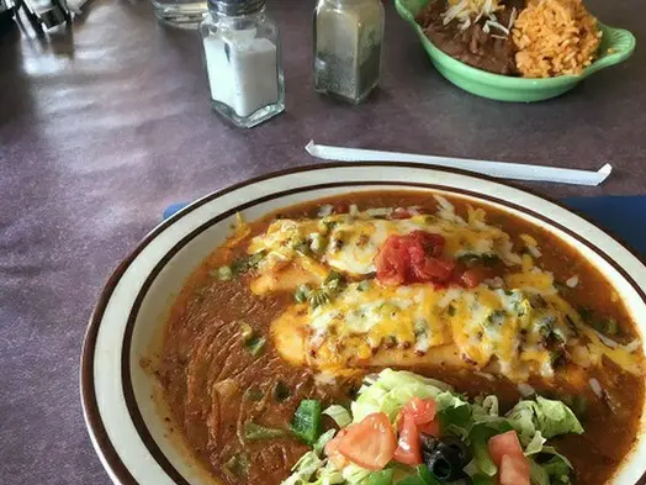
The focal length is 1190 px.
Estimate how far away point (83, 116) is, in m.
0.819
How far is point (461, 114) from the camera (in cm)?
84.5
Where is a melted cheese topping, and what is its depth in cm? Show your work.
Position in the image: (422, 311)
Opposite edges: (259, 270), (636, 344)
Size in the image = sqrt((636 - 259)^2 + (344 - 270)^2) = 384 px
Real size: about 20.3 cm
Depth = focal length * real size / size in the image = 1190 * 20.3 / 384 = 62.9 cm
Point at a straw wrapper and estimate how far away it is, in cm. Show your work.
Position in the image: (469, 164)
Opposite edges: (306, 147), (607, 177)
Size in the image = sqrt((607 - 306)^2 + (177 - 147)^2) = 302 px
Real size: about 19.5 cm
Depth = focal length * real size / size in the image = 1190 * 19.5 / 302 = 76.8 cm
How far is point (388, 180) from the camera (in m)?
0.712
